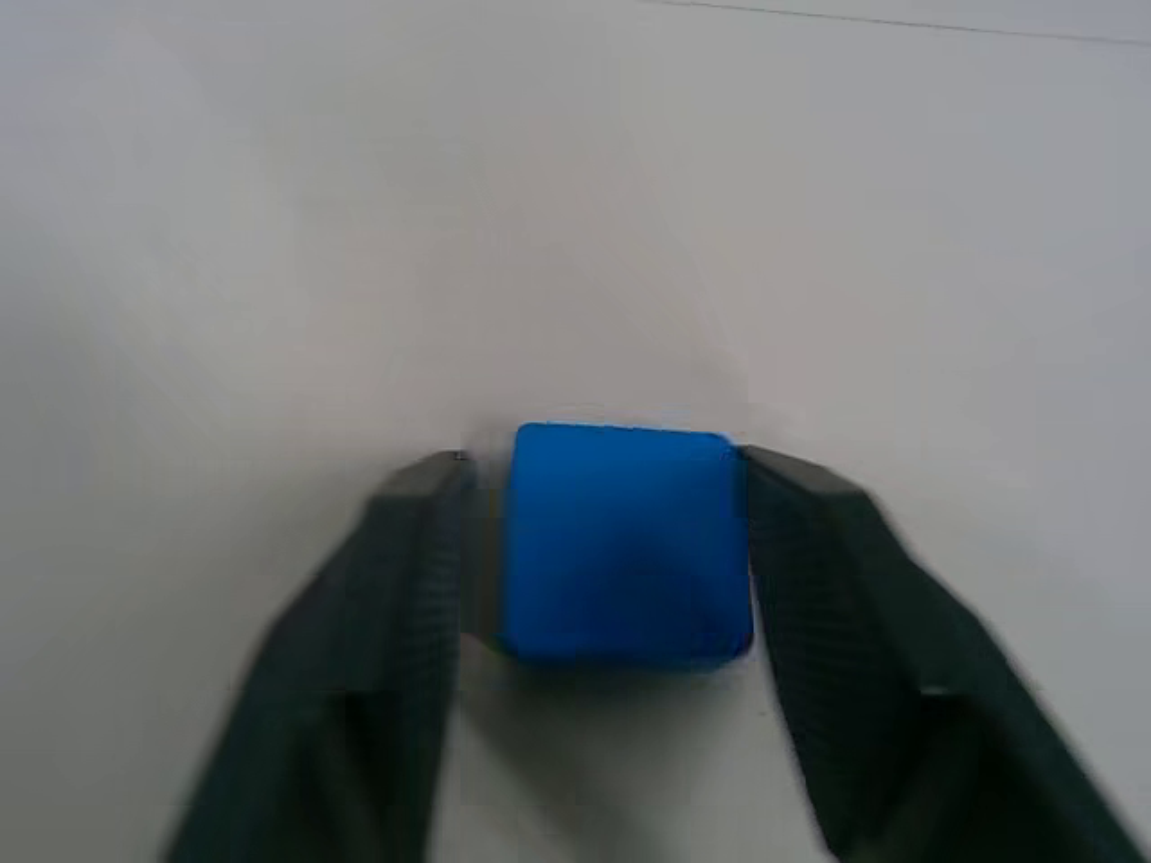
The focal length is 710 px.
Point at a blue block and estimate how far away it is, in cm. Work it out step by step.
Location: (624, 561)
Opposite edges: (506, 542), (747, 549)
Apparent span = sqrt((747 - 506)^2 + (549 - 542)^2) = 241 px
True span ≈ 3.1 cm
Distance from the camera = focal length * true span / apparent span = 710 * 3.1 / 241 = 9.1 cm
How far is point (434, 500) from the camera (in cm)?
7.7
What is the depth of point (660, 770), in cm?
8.9
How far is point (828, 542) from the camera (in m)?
0.072
